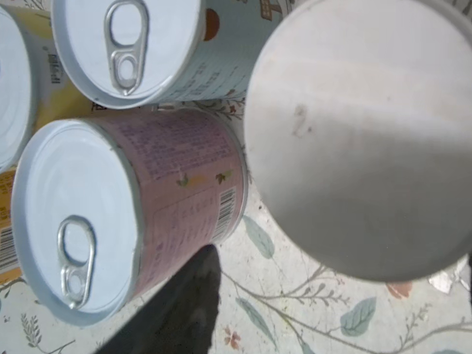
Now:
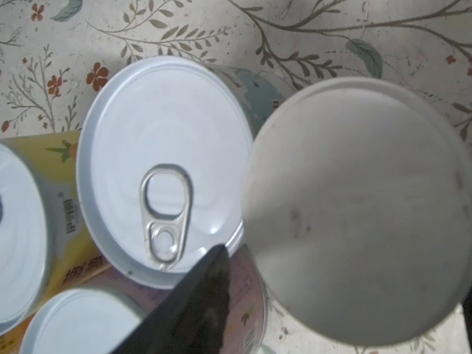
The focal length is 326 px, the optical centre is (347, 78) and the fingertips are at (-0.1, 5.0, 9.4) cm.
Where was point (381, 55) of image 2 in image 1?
out of view
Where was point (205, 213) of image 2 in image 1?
[160, 38]
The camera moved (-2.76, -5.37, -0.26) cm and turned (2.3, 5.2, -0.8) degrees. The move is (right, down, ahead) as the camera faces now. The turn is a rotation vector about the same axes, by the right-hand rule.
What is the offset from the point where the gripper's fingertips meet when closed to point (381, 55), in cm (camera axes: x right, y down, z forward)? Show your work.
Match in image 1: out of view, so can't triangulate
Estimated depth ≈ 15.9 cm
Right of the camera = (x − centre x) × depth / focal length = (381 − 347) × 15.9 / 326 = 1.7 cm
Down from the camera = (y − centre y) × depth / focal length = (55 − 78) × 15.9 / 326 = -1.1 cm
From the fingertips = (right, down, depth) − fingertips = (1.7, -1.1, 15.9) − (-0.1, 5.0, 9.4) = (1.8, -6.1, 6.5) cm
Between the fingers? no
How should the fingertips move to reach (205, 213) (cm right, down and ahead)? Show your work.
Match in image 1: (160, 38)
Lens distortion: small
Corrected for the turn = (160, 38) rotated by (-2.3, -5.2, 0.8) degrees = (120, 46)
Shift in y = 46 − 213 = -167 px
Pixels from centre = 46 − 78 = -32 px
Depth = (focal length × move down − pixels from centre × move ahead) / shift = (326 × (-5.37) − (-32) × (-0.26)) / (-167) = (-1750.62 − 8.32) / (-167) = -1758.94 / (-167) = 10.5 cm
Right of the camera ≈ -4.6 cm
Down from the camera ≈ 4.1 cm
From the fingertips = (right, down, depth) − fingertips = (-4.6, 4.1, 10.5) − (-0.1, 5.0, 9.4) = (-4.5, -0.9, 1.1) cm
Between the fingers? maybe
